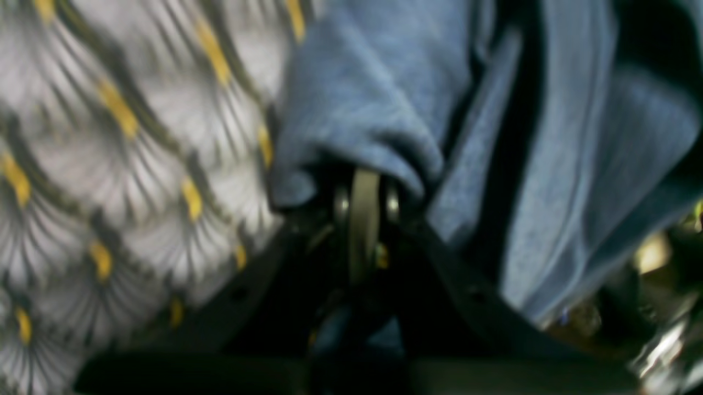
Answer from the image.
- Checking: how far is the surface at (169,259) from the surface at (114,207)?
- 2.2 cm
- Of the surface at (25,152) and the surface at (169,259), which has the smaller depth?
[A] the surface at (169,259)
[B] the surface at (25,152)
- B
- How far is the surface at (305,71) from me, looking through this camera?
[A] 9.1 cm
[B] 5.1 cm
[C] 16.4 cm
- A
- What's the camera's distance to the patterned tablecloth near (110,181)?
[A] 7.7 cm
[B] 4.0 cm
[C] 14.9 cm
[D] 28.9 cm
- A
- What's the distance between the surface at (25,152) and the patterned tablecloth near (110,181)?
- 1.7 cm
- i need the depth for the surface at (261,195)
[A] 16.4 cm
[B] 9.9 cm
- B
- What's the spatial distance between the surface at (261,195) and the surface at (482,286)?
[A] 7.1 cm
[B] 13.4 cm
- A
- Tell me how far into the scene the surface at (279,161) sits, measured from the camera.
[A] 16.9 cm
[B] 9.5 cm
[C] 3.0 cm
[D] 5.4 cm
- B
